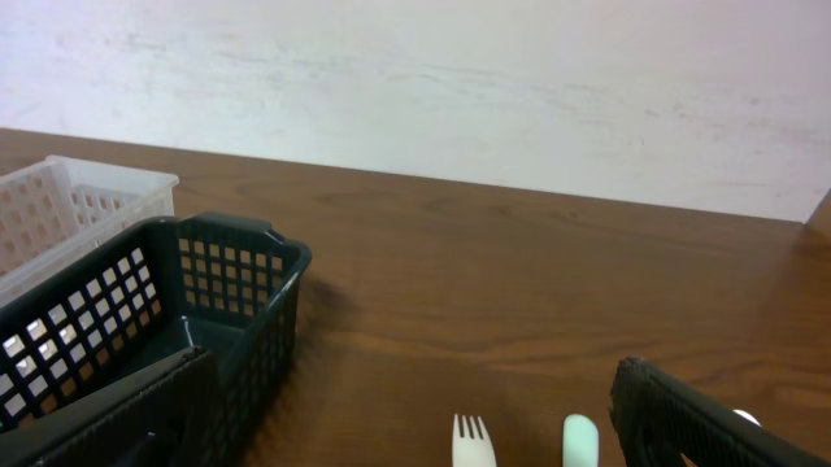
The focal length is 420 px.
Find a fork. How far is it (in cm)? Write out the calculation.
Location: (473, 440)
Endpoints: (452, 440), (491, 440)
Size in the image = 491 - 452 = 39 px
True size ≈ 2.5 cm
Distance from the camera = focal length · true size / size in the image = 420 · 2.5 / 39 = 26.9 cm
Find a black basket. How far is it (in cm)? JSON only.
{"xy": [170, 323], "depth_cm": 32.7}
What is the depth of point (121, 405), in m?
0.066
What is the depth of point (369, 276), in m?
0.409
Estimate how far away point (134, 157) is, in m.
0.585
